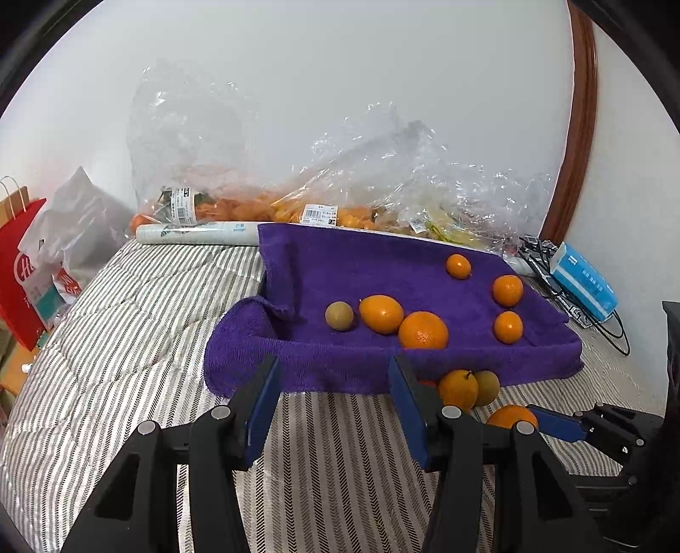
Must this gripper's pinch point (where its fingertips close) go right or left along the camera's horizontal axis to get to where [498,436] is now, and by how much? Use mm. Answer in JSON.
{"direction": "right", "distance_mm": 53}

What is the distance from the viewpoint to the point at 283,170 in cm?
38.7

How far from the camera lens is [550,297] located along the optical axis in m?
0.321

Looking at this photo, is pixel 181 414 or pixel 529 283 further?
pixel 529 283

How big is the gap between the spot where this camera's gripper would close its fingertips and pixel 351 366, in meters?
0.036

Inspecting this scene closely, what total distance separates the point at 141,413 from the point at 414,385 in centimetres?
17.4

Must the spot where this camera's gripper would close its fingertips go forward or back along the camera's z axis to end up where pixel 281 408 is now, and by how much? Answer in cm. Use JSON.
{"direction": "forward", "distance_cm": 3.0}

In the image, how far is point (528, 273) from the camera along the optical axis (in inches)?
15.43

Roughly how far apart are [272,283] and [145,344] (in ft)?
0.421

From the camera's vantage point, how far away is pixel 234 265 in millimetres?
297

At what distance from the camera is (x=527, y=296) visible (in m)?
0.278

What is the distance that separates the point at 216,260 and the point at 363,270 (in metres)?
0.185

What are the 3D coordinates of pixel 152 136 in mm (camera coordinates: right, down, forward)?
(-205, -178, 197)

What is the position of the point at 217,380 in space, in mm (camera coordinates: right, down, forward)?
(-79, 57, 155)

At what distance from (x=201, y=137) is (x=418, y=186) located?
0.345m

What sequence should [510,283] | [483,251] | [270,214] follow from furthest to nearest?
1. [270,214]
2. [483,251]
3. [510,283]

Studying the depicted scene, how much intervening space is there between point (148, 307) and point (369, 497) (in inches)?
10.02

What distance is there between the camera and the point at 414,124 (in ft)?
1.310

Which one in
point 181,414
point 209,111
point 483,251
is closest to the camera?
point 181,414

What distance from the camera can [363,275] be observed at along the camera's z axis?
302 mm

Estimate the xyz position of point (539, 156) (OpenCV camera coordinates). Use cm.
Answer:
(51.7, -35.5, 44.2)

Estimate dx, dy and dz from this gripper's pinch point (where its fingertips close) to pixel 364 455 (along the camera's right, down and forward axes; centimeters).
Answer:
(1.7, 6.4, 0.8)

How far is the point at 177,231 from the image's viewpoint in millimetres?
307

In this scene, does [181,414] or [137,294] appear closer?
[181,414]

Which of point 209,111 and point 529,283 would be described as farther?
point 529,283

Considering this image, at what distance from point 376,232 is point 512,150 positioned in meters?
0.442

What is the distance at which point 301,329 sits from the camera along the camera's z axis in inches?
8.55
